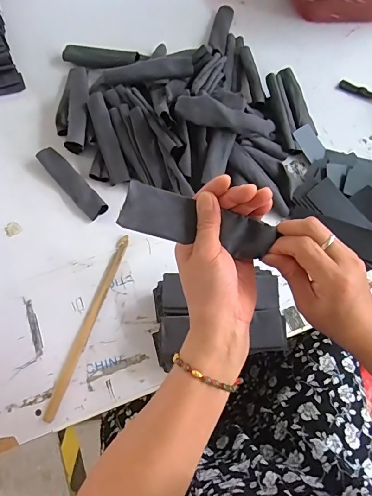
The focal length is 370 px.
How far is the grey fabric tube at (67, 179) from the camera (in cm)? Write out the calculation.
Opposite edges: (42, 149), (100, 215)
Physical span ~ 14.2 cm
Apparent span = sqrt((100 - 42)**2 + (215 - 149)**2) = 88 px
Distance = focal length * physical span / apparent span = 370 * 14.2 / 88 = 59.7 cm
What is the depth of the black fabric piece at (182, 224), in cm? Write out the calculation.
Opposite edges: (124, 201), (271, 247)
Physical span ~ 14.2 cm
Apparent span = sqrt((271 - 124)**2 + (247 - 201)**2) = 154 px
Distance = focal length * physical span / apparent span = 370 * 14.2 / 154 = 34.1 cm
